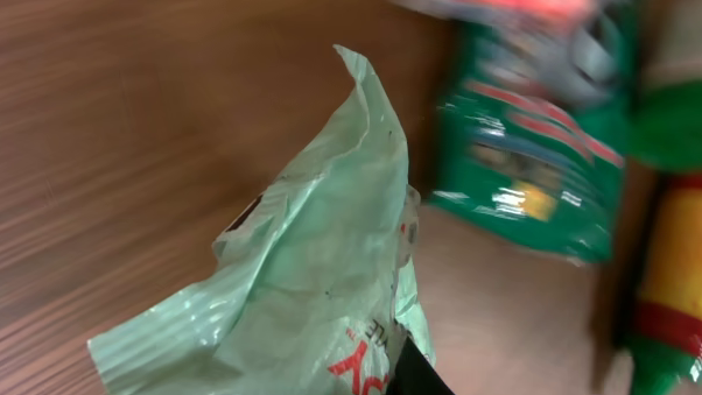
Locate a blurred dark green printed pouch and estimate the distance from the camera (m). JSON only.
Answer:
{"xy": [529, 175], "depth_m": 0.183}

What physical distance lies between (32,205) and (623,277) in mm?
321

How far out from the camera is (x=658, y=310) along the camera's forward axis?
0.233 m

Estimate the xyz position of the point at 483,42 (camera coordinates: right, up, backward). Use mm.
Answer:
(64, 75, -183)

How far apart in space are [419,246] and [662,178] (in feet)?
0.728

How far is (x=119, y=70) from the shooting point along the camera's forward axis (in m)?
0.122

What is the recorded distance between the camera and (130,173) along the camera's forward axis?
4.84 inches

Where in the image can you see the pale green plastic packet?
(308,274)

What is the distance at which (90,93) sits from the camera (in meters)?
0.118

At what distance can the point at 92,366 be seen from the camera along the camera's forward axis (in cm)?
11.8

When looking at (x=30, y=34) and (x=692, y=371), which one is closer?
(x=30, y=34)

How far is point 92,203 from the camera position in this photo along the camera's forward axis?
11.8 cm

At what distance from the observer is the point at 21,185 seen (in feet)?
0.359

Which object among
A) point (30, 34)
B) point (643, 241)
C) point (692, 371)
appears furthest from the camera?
point (643, 241)

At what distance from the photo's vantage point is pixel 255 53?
14.3 cm

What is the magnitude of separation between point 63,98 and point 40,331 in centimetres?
7.2

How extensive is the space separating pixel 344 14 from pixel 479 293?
0.150 m

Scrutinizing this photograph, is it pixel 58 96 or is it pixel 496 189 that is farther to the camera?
pixel 496 189

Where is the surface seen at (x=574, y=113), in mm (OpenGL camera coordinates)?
(121, 46, -208)
